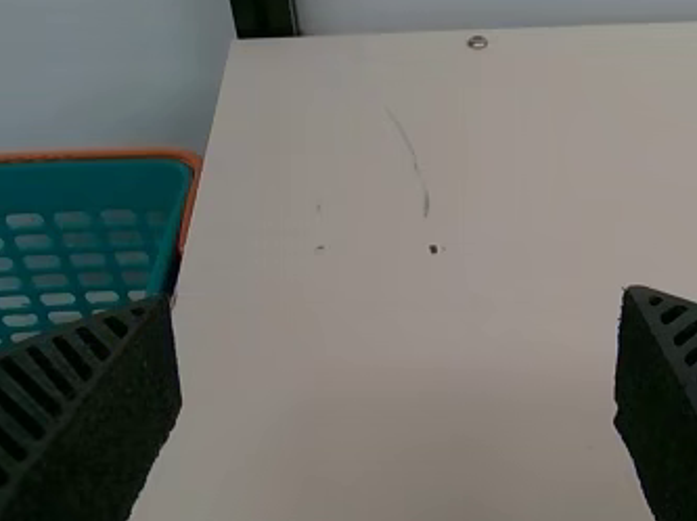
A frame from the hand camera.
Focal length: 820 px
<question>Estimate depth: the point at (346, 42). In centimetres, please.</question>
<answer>57.7cm.</answer>
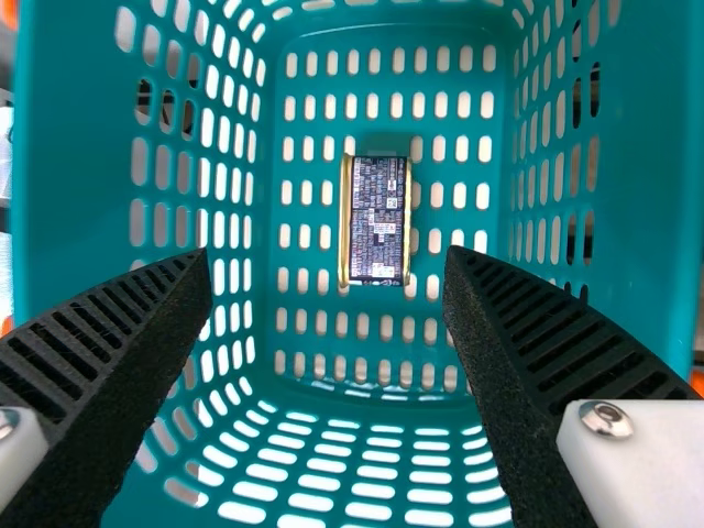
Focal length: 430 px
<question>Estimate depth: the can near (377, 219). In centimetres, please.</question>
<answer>30.2cm.</answer>
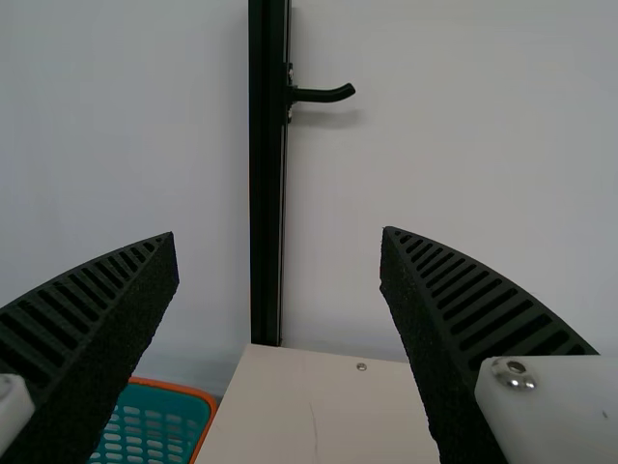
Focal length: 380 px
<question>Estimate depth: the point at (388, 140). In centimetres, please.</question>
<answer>49.3cm.</answer>
